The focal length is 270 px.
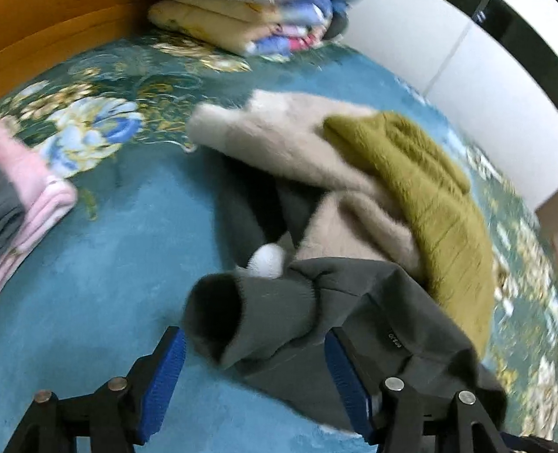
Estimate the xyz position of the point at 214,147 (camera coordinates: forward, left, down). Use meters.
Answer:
(0.281, 0.069, -0.088)

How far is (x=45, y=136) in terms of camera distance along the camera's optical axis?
282mm

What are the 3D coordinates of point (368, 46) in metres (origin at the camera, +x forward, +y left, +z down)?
(1.128, -0.487, -0.960)

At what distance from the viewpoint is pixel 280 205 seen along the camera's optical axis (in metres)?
0.267

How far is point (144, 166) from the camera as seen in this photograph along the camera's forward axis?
30.6cm

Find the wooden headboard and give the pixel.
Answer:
[15, 28]

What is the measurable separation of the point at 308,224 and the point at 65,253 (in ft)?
0.799

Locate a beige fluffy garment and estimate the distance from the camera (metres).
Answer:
(290, 137), 0.234 metres

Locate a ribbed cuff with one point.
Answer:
(210, 316)

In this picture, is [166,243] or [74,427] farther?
[166,243]

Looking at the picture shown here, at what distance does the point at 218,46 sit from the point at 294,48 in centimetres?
26.4

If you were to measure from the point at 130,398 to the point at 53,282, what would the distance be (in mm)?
220

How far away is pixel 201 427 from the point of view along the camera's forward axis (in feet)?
0.556

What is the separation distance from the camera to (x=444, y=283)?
0.210 meters

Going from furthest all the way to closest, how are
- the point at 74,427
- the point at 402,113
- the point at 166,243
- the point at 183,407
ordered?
the point at 402,113 → the point at 166,243 → the point at 183,407 → the point at 74,427

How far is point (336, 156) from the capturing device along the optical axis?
236 mm

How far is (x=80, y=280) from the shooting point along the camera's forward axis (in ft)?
0.665

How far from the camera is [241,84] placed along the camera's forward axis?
49.8 cm

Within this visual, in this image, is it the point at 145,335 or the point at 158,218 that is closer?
the point at 145,335

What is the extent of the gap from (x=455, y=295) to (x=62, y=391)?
0.374m
